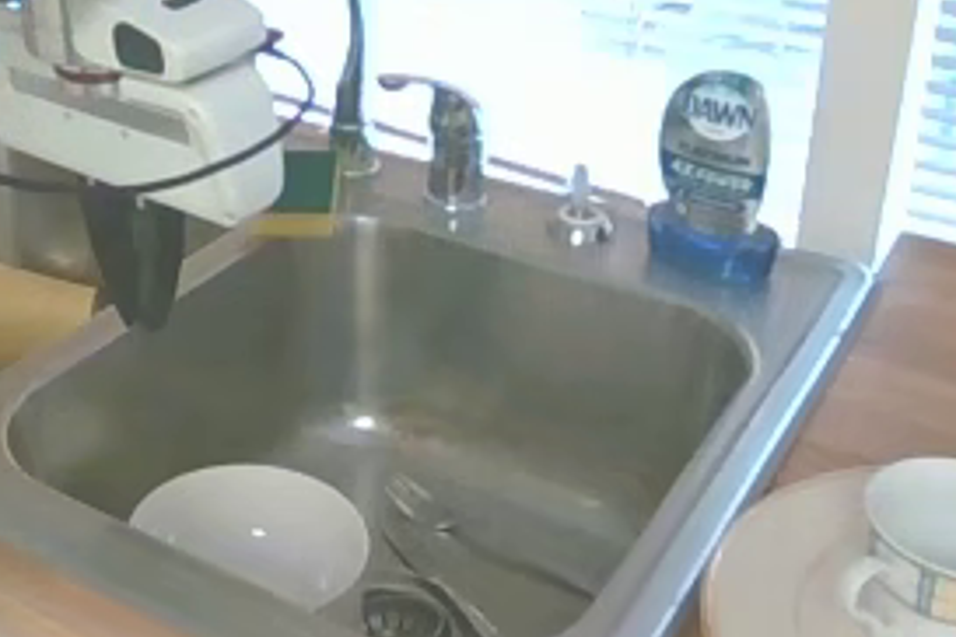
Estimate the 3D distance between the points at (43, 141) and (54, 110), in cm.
2.6
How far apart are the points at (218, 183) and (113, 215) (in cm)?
11.9
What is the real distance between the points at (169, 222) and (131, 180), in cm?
3.8
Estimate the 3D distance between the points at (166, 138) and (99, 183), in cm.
8.2
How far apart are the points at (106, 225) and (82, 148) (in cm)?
5.0
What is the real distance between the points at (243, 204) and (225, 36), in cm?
8.3
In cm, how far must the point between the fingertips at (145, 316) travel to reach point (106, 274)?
3.4
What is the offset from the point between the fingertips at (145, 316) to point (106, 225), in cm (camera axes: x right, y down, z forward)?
-1.8, -5.3, -2.8
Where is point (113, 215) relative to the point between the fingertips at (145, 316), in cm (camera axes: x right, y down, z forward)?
-1.4, -5.9, -2.7
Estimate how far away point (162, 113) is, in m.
0.690
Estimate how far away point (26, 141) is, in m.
0.779
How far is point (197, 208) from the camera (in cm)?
69.5
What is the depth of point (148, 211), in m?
0.737
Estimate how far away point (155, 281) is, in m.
0.762
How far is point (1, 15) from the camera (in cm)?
77.5
